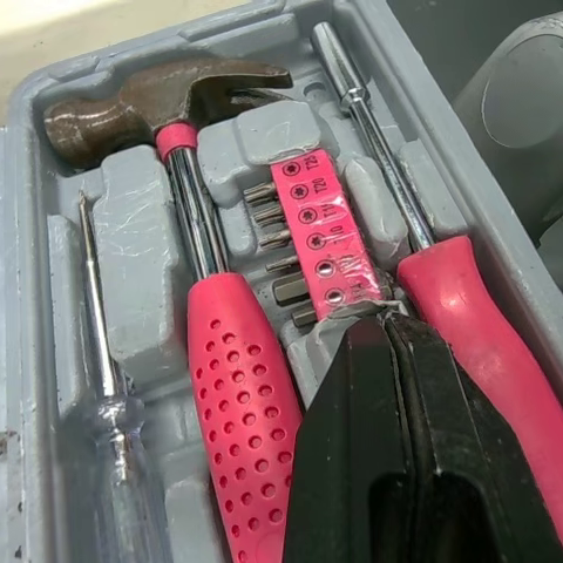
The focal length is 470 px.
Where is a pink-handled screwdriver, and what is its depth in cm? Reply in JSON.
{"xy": [485, 339], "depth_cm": 8.9}
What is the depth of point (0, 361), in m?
0.093
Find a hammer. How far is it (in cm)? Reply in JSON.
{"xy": [190, 235], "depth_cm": 11.0}
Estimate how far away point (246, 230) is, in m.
0.114
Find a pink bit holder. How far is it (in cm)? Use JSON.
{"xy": [319, 230], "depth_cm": 10.3}
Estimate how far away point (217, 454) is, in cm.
8.8
